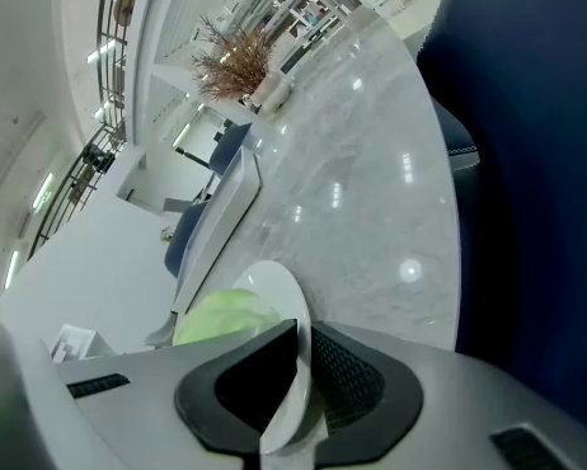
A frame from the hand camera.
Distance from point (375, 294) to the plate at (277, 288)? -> 7.3 centimeters
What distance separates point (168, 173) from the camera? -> 491.3 centimeters
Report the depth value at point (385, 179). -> 11.0 centimeters
